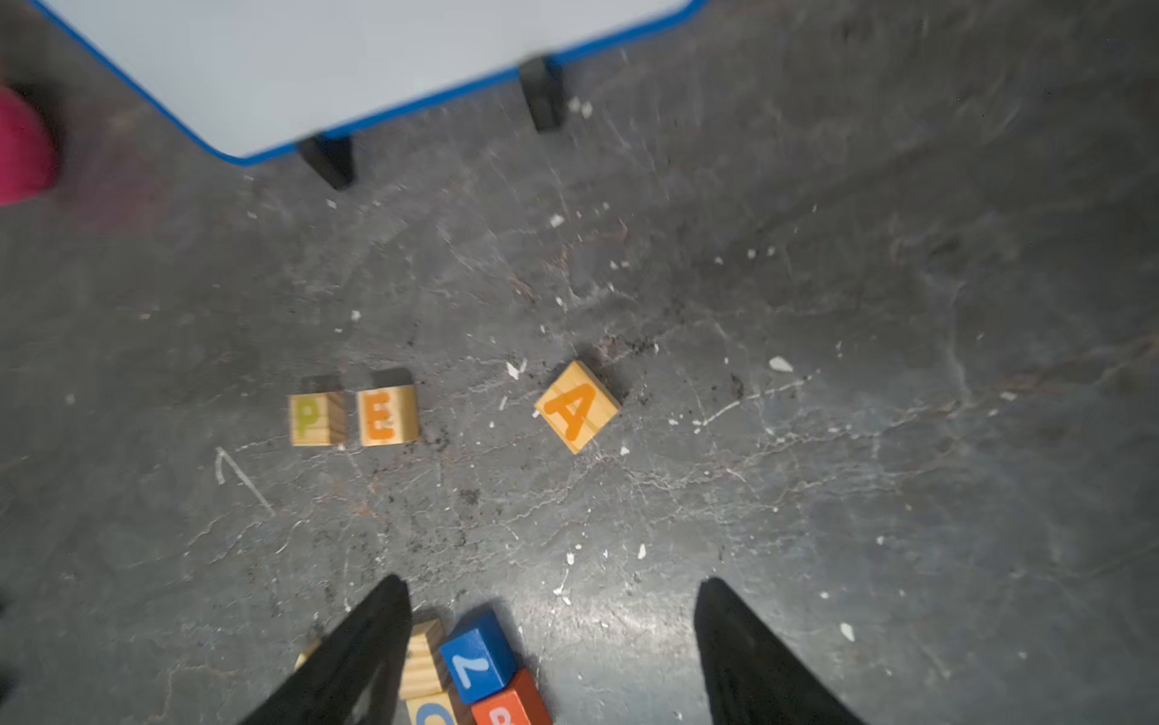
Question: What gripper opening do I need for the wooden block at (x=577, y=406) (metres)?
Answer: It's about 0.030 m across.

